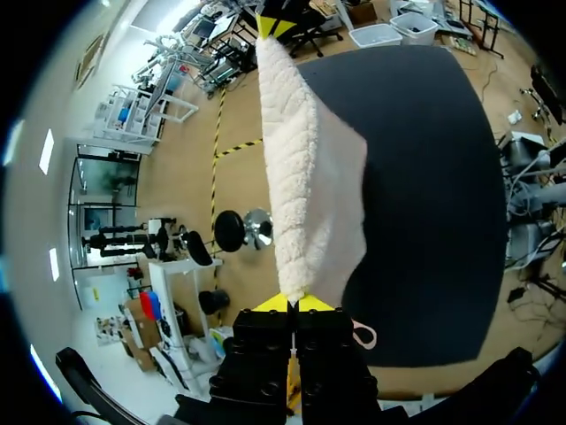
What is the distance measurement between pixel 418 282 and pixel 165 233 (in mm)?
2444

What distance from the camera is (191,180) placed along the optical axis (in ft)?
6.855

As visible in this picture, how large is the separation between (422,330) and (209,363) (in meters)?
2.268

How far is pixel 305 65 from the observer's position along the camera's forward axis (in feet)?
1.878

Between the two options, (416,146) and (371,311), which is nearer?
(416,146)

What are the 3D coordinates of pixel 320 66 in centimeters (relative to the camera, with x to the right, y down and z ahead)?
(11.8, -59.1, 54.2)

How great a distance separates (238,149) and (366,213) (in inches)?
61.40

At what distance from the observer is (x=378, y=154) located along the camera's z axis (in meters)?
0.468

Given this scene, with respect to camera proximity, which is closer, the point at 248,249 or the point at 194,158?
the point at 248,249

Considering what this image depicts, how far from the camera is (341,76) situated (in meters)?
0.506

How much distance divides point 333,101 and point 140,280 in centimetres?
467.6

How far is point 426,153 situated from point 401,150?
7.7 centimetres

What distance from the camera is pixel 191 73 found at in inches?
93.46

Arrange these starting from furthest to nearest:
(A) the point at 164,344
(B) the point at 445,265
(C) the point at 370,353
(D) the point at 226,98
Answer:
(D) the point at 226,98 → (A) the point at 164,344 → (C) the point at 370,353 → (B) the point at 445,265

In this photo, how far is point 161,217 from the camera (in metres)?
2.539

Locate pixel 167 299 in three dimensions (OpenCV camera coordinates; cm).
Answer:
(-99.3, 65.1, 118.1)

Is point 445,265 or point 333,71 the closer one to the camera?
point 445,265

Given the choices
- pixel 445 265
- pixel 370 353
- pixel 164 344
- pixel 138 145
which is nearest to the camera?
pixel 445 265

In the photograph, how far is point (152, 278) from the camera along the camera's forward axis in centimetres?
128.8

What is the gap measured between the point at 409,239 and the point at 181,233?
246.1 centimetres

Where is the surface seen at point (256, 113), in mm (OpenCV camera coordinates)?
(-323, -1025, 1596)

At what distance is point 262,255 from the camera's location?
153.4cm

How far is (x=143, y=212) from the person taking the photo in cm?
304.4
